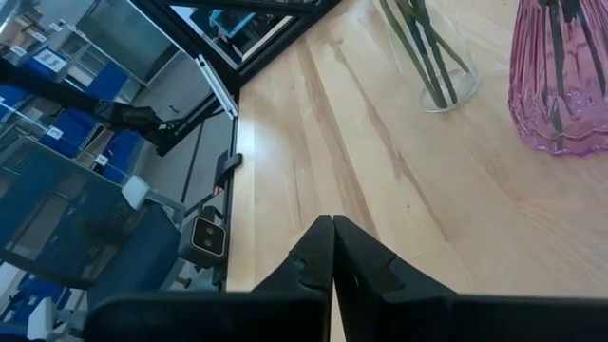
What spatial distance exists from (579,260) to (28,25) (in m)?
4.433

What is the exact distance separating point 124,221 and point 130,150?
7.546ft

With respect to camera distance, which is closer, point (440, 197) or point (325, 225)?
point (325, 225)

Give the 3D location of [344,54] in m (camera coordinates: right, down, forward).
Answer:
(0.059, -0.179, 0.463)

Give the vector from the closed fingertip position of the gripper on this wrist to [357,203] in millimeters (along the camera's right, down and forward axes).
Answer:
(38, 10, 173)

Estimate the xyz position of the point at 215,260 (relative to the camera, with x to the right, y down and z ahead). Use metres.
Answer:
(-0.103, 0.101, 0.350)

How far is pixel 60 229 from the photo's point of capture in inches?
50.97

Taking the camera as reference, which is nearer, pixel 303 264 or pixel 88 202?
pixel 303 264

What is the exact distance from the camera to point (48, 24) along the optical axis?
3255 mm

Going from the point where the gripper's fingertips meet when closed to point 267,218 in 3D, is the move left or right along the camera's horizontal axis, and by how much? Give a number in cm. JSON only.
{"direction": "left", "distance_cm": 5.4}

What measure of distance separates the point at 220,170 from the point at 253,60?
0.305m

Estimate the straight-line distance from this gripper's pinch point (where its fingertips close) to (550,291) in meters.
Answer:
0.139

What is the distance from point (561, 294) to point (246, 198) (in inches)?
13.07

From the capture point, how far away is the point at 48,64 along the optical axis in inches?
118.06

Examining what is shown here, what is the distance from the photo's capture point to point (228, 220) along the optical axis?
40.9 centimetres

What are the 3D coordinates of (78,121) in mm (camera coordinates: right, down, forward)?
(-2220, -505, 2973)

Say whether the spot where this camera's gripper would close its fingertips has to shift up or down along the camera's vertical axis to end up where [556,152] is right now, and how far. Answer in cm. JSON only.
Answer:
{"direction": "up", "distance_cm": 3.2}

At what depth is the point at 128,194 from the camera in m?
1.237

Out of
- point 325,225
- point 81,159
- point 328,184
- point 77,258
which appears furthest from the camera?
point 81,159

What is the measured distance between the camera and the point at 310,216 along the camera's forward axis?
12.37 inches

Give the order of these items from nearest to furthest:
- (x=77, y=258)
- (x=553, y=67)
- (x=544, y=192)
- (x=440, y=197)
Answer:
(x=553, y=67) < (x=544, y=192) < (x=440, y=197) < (x=77, y=258)

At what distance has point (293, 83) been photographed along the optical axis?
0.524 metres

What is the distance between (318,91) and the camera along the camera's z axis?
449 millimetres

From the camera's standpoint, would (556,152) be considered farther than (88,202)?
No

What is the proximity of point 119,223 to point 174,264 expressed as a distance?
41.6 centimetres

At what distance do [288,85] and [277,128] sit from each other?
105 millimetres

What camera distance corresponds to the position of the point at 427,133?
277mm
